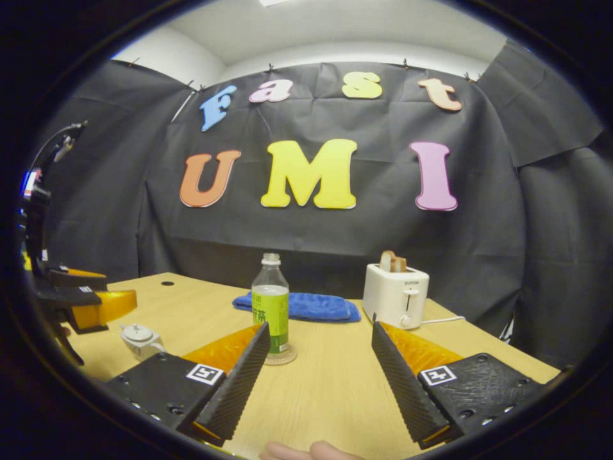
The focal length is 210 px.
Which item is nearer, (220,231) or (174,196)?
(220,231)

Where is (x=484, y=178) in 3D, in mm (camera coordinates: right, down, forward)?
(673, -237, 544)

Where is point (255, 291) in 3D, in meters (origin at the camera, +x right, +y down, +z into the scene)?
(-0.082, 0.109, 0.306)

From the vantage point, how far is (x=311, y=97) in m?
0.829

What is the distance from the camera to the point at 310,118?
0.804 metres

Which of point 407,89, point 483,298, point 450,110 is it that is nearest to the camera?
point 483,298

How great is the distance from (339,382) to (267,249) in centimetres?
58.2

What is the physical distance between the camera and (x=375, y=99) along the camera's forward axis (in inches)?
29.17

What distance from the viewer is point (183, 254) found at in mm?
861

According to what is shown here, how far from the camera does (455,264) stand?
57.2cm

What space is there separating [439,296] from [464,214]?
0.345 metres

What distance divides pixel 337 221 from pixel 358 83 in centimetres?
84.8

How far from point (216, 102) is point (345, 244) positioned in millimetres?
1294

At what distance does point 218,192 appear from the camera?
85.5 cm

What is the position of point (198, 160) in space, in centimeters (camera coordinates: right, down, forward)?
(-58.1, -42.0, 92.9)

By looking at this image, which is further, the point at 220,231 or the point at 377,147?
the point at 220,231

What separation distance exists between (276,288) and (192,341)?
24.4 cm

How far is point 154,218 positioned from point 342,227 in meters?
1.051

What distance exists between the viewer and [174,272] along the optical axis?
0.882 metres

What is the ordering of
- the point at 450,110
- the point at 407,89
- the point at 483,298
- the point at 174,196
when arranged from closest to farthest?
the point at 483,298, the point at 450,110, the point at 407,89, the point at 174,196

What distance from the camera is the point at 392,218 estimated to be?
0.648 m

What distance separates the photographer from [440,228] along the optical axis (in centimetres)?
59.4
